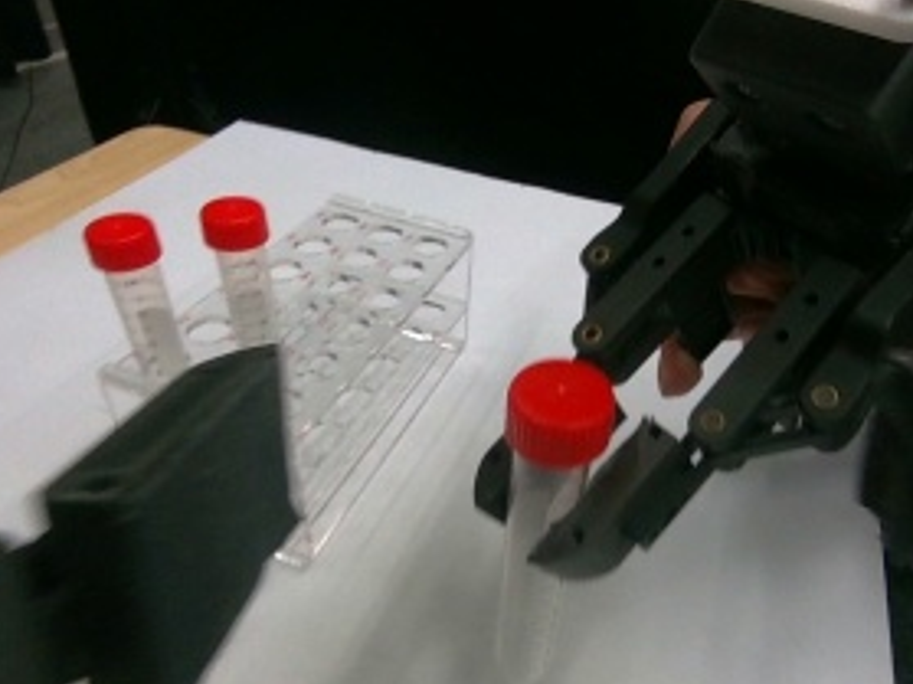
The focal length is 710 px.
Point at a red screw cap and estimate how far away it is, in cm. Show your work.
Location: (122, 237)
Edge pixels: (122, 214), (122, 270)
Span in the image = 270 - 214 = 56 px
Physical span ≈ 1.8 cm
Distance from the camera = focal length · physical span / span in the image = 710 · 1.8 / 56 = 22.8 cm
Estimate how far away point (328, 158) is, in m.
0.553
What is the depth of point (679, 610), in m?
0.275
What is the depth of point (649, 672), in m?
0.255
